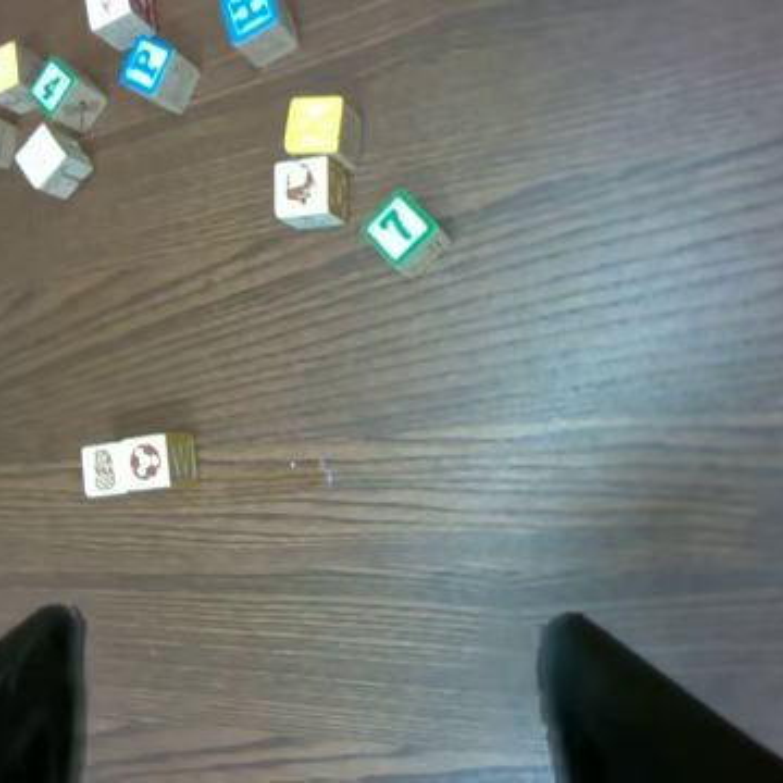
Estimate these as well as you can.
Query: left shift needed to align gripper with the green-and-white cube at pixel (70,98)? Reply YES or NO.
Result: YES
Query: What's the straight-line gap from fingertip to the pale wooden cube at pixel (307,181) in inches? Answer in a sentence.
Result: It measures 12.1 inches.
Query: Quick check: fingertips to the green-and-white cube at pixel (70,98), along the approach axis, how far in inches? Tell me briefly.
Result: 15.8 inches or so.
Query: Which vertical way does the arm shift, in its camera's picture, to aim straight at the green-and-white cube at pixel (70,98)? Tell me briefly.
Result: Up, in the image.
